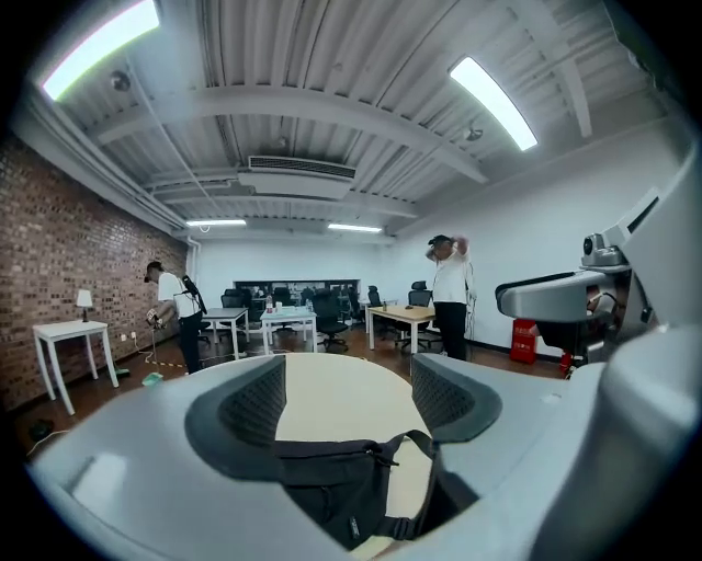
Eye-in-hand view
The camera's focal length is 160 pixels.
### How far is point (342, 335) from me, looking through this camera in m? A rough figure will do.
3.7 meters.

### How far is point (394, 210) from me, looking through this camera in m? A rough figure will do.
3.3 meters.

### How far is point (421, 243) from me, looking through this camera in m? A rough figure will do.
3.6 meters.

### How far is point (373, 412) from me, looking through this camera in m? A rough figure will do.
0.4 meters.

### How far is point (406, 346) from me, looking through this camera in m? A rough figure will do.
2.8 meters.

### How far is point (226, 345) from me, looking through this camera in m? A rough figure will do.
2.6 meters.

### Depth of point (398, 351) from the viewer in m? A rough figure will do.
2.7 meters.

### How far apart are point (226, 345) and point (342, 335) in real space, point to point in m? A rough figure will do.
2.5 meters.

